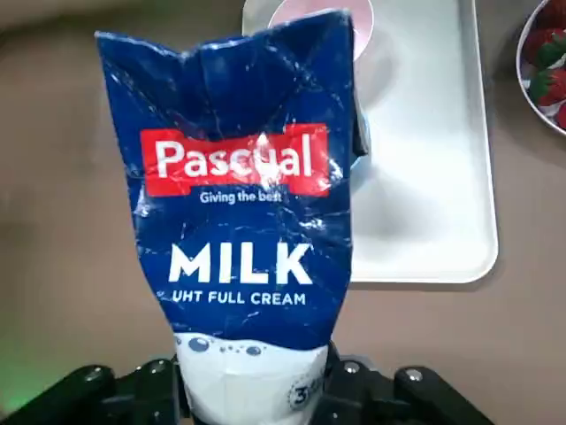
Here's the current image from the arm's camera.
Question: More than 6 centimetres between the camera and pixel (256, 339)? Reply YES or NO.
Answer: YES

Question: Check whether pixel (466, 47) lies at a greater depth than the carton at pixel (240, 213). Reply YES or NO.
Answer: YES

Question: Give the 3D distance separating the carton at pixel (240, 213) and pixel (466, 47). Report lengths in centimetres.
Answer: ~35.7 centimetres

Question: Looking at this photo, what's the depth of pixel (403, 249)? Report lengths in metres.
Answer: ~0.340 metres

